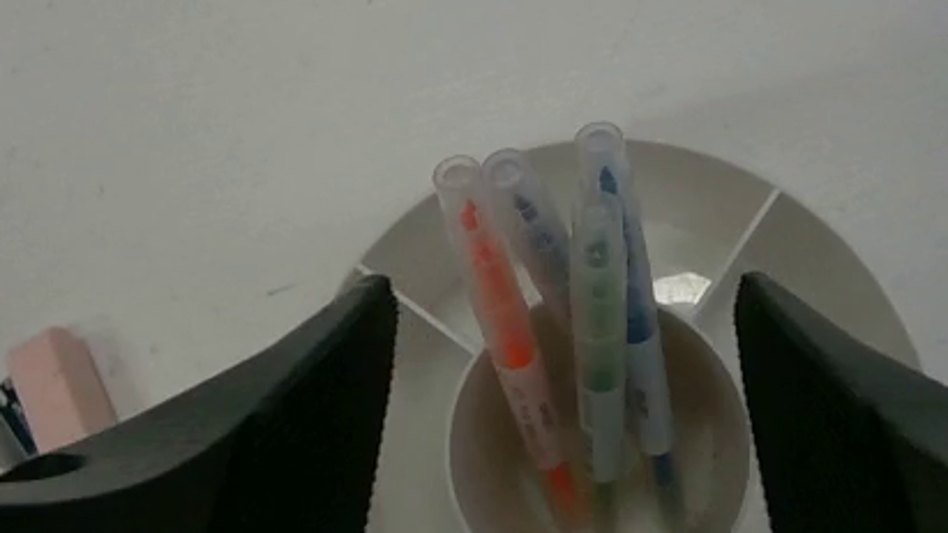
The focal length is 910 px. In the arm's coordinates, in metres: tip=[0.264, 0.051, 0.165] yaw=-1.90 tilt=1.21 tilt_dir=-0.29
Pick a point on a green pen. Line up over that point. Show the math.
Green pen: at (598, 250)
Spot straight below the gripper: (574, 297)
Gap right in the picture: about 0.005 m
Gap up in the picture: about 0.007 m
Picture right, in the arm's axes = (cos(yaw), sin(yaw)) = (cos(-1.90), sin(-1.90)) = (-0.323, -0.946)
Picture up, in the arm's axes = (-sin(yaw), cos(yaw)) = (0.946, -0.323)
Move = gap right * picture right + gap up * picture up = 0.005 * (-0.323, -0.946) + 0.007 * (0.946, -0.323) = (0.005, -0.007) m
Target = tip + move = (0.264, 0.051) + (0.005, -0.007) = (0.269, 0.044) m
Length of the move = sqrt(0.005^2 + (-0.007)^2) = 0.009 m
Already lined up (within 0.02 m)? 0.009 < 0.02, so yes
